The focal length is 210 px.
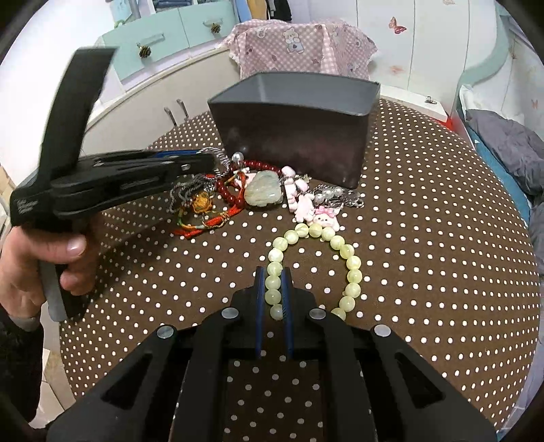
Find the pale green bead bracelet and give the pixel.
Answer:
(350, 258)

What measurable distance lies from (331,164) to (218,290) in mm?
124

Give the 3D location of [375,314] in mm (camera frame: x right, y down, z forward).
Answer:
(63, 56, 106)

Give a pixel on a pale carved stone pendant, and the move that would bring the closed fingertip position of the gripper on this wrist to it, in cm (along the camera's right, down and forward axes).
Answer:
(264, 194), offset (-0.6, -5.7, 2.7)

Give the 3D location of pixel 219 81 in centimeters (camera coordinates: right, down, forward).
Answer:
(-23.6, -64.8, 79.4)

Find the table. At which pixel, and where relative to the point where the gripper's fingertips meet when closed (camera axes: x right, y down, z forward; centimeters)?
[441,272], offset (12.0, 0.0, -2.0)

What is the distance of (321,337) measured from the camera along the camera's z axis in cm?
6.7

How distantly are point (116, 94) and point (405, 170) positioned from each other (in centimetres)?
97.7

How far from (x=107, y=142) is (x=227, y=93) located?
0.60 meters

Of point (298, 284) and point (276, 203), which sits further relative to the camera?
point (276, 203)

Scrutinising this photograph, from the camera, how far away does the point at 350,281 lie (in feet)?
0.39

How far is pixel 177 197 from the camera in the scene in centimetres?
19.3

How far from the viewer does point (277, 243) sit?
0.14 m

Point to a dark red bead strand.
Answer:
[231, 194]

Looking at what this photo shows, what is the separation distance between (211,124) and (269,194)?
193 mm

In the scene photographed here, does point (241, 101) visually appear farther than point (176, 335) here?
Yes

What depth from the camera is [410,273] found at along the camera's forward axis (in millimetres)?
115

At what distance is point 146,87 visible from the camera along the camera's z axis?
0.54 meters

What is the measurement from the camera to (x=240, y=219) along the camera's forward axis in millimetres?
164

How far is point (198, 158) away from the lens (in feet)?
0.55

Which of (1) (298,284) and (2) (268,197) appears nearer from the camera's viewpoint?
(1) (298,284)
